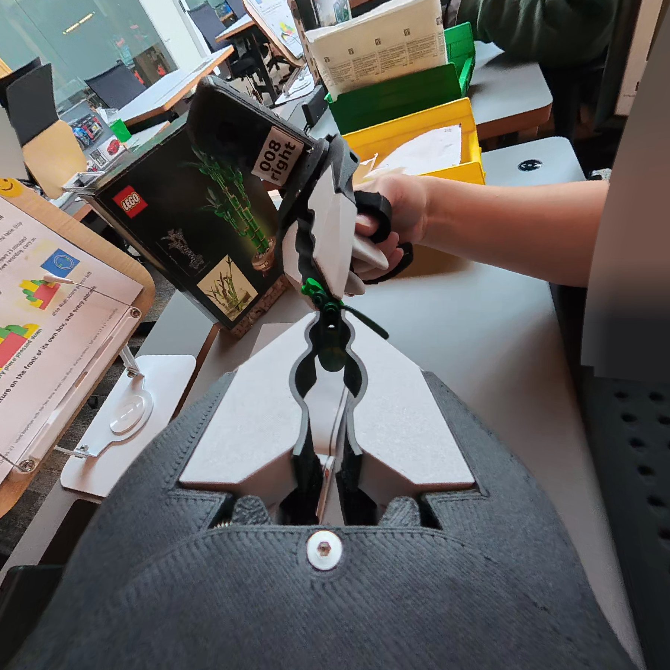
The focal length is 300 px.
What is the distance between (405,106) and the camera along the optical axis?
659 millimetres

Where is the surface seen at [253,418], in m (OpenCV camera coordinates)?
(-0.022, 0.023, 0.079)

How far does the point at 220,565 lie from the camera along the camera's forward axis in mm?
47

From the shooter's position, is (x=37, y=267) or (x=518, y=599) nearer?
(x=518, y=599)

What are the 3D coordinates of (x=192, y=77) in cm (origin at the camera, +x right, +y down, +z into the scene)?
(-100.5, -179.5, 214.4)

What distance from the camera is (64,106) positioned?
3434 millimetres

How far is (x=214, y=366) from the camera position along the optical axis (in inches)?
19.10

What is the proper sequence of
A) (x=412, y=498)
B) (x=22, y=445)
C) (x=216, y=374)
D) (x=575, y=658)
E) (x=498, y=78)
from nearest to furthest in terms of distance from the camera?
(x=575, y=658) → (x=412, y=498) → (x=22, y=445) → (x=216, y=374) → (x=498, y=78)

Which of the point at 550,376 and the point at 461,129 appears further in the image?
the point at 461,129

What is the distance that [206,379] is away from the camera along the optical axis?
1.554 ft

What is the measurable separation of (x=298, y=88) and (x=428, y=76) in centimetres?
79.9

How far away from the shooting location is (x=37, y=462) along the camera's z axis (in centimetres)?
29.0

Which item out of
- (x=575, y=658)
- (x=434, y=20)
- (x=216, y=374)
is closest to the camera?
(x=575, y=658)

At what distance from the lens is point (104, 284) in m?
0.382

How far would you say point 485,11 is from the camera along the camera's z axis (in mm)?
704

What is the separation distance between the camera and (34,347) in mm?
320

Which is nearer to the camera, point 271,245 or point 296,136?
point 296,136

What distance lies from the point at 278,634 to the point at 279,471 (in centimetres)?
2.9

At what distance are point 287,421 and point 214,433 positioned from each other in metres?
0.018

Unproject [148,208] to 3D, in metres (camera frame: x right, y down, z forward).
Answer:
(-0.216, -0.145, 0.349)

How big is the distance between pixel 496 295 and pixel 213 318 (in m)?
0.409

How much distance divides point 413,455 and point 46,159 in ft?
6.747

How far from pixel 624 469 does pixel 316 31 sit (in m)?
0.837
